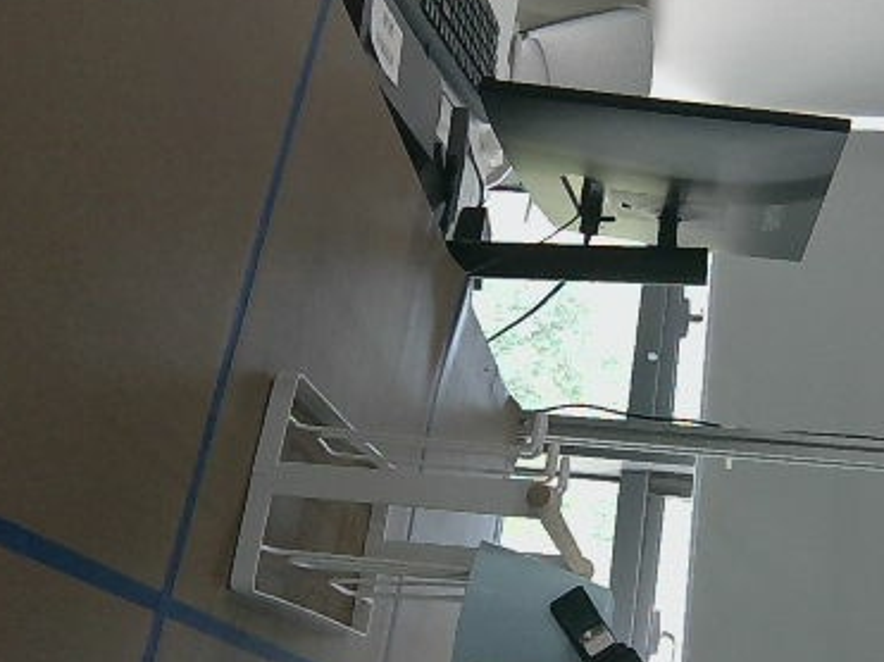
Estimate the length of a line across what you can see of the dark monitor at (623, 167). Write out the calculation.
Actual size ≈ 31.2 cm
Endpoints: (506, 155), (825, 190)
Size in pixels = √((825 − 506)² + (190 − 155)²) = 321 px
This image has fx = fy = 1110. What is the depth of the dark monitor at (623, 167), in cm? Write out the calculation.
Depth = focal length × actual size / size in pixels = 1110 × 31.2 / 321 = 107.9 cm
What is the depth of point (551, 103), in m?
0.953
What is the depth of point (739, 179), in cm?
106.3
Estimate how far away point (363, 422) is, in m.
0.823
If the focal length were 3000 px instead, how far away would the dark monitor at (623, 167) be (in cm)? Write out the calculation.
Depth = focal length × actual size / size in pixels = 3000 × 31.2 / 321 = 291.6 cm
